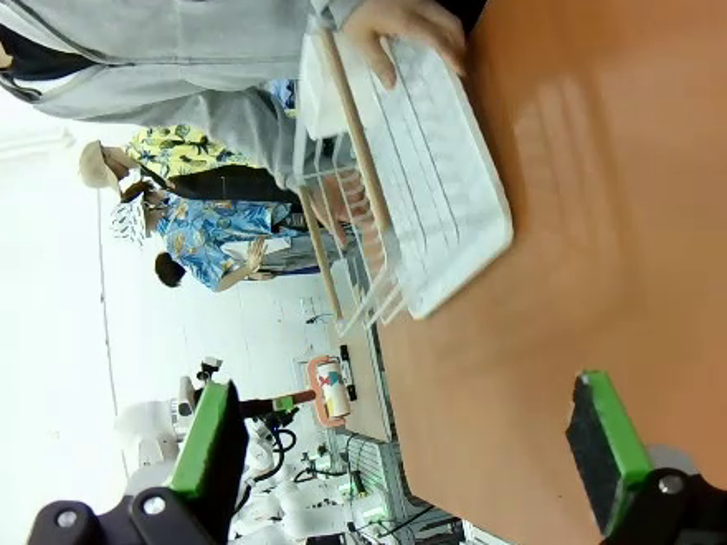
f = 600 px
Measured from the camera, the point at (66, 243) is 383.5 centimetres away.
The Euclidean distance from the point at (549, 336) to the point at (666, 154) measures 24.9 centimetres.
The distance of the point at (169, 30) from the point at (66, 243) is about 367.3 centimetres.
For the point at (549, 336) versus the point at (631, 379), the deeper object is the point at (549, 336).
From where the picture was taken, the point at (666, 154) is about 36.7 centimetres away.
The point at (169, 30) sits 65.7 centimetres from the camera.
